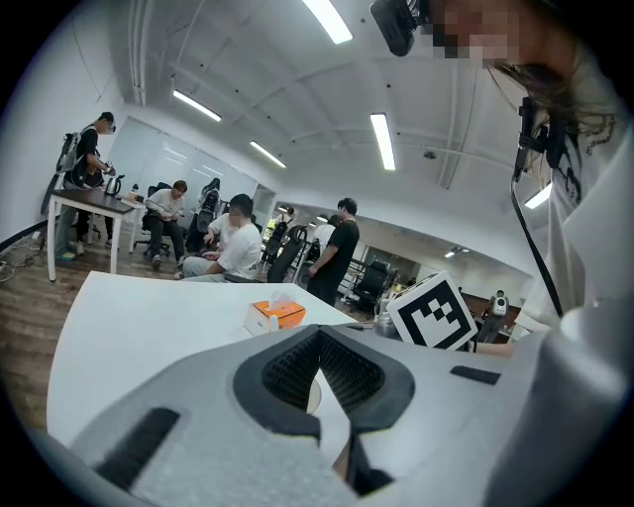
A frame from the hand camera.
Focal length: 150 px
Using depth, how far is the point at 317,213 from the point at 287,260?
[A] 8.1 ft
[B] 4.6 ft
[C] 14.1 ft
[C] 14.1 ft
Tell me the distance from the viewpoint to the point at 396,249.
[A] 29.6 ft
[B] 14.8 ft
[B] 14.8 ft
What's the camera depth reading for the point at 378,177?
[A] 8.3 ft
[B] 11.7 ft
[B] 11.7 ft
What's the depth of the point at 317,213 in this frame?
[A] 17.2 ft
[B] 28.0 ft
[A] 17.2 ft
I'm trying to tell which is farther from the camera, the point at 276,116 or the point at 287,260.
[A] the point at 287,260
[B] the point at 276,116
[B] the point at 276,116
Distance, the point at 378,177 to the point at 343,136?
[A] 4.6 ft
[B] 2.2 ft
[A] 4.6 ft
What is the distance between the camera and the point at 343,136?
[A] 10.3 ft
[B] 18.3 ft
[A] 10.3 ft
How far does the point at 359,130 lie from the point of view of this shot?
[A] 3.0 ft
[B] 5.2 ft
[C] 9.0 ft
[C] 9.0 ft
